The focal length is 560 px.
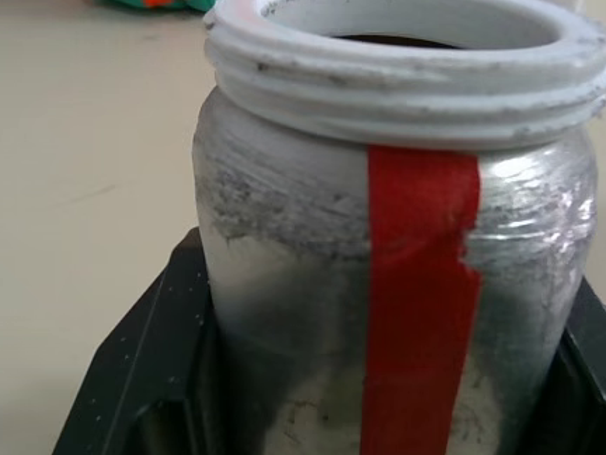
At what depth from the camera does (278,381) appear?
0.06m

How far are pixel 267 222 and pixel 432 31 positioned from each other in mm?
35

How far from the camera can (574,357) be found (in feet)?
0.20

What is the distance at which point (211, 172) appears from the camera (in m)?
0.06

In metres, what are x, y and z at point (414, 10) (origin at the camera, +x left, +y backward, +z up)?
(-0.014, -0.069, 0.028)

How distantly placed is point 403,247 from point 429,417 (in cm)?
2.0

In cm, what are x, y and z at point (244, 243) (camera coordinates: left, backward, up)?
(0.6, -5.8, -0.2)

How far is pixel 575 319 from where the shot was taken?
0.07 m

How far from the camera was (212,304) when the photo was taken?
7.0 centimetres

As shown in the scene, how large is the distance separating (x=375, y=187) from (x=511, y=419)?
0.108 feet

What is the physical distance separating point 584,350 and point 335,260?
0.103ft

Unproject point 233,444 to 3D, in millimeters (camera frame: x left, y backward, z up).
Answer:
(9, -74, -29)

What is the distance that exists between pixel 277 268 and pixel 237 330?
0.01 meters

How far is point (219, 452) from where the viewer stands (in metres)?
0.07

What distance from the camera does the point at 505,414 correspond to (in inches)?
2.48

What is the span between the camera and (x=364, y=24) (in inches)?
2.77

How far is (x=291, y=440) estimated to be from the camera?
0.07 meters

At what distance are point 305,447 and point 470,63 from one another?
0.150ft
